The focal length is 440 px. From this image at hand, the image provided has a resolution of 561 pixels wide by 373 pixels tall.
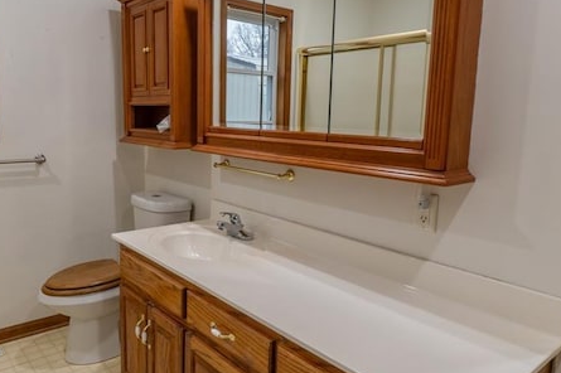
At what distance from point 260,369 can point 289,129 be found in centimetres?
85

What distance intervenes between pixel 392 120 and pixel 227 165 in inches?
37.2

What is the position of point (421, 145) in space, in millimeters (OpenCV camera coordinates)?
(384, -113, 1241)

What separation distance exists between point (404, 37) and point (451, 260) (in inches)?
26.8

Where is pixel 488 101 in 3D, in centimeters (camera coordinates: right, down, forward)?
(57, -23, 126)

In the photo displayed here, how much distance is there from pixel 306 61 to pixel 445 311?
0.95 m

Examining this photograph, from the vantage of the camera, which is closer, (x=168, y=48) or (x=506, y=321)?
(x=506, y=321)

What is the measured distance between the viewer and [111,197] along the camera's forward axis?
9.24 ft

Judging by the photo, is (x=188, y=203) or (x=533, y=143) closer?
(x=533, y=143)

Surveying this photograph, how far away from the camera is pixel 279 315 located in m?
1.24

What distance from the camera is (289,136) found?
5.33ft

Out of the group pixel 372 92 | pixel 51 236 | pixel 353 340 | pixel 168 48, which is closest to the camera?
pixel 353 340

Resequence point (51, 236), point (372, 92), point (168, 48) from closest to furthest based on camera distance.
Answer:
point (372, 92) < point (168, 48) < point (51, 236)

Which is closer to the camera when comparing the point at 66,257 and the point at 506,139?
the point at 506,139

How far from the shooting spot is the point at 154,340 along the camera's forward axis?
1.74 metres

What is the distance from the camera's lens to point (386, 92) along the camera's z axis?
4.58 ft

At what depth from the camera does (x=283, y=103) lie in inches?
67.5

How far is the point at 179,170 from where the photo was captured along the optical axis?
255cm

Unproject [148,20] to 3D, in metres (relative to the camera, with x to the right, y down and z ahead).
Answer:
(-0.69, -0.86, 2.23)

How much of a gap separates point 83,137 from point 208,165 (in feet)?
2.98

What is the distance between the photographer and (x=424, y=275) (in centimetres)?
143

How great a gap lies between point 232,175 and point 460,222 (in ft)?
3.67

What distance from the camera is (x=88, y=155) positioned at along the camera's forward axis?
2.68 meters
